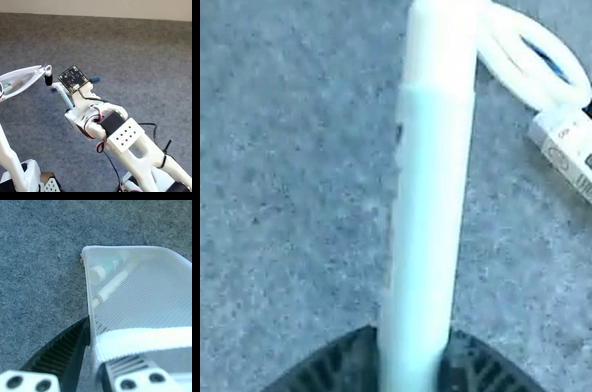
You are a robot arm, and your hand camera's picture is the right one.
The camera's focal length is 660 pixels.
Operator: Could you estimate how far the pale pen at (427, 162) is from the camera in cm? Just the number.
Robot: 11.2
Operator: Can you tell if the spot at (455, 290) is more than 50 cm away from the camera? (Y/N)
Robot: N
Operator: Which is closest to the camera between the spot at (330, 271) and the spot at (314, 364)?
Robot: spot at (314, 364)
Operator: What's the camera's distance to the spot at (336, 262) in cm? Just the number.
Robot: 24.0
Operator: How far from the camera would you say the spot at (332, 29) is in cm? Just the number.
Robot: 26.8
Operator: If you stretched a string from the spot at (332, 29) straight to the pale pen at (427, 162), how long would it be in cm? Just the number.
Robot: 17.0
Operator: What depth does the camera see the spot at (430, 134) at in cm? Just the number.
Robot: 11.1
